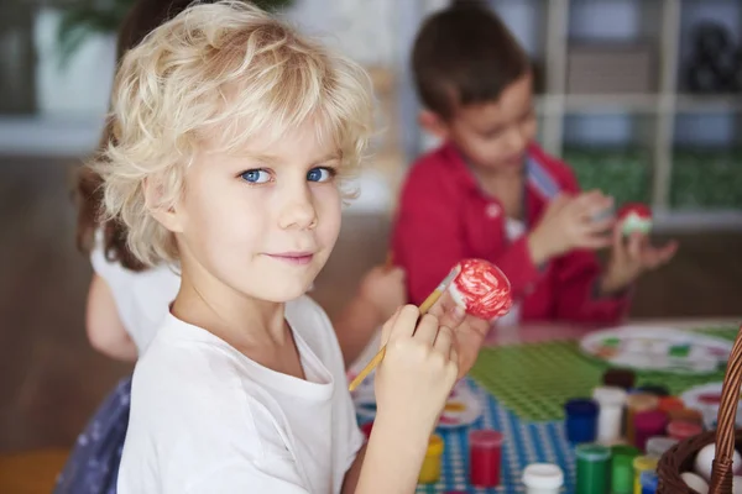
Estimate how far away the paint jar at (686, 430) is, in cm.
122.2
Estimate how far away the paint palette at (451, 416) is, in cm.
138.6
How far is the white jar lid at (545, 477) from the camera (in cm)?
103.8
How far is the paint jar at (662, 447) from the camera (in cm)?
117.1
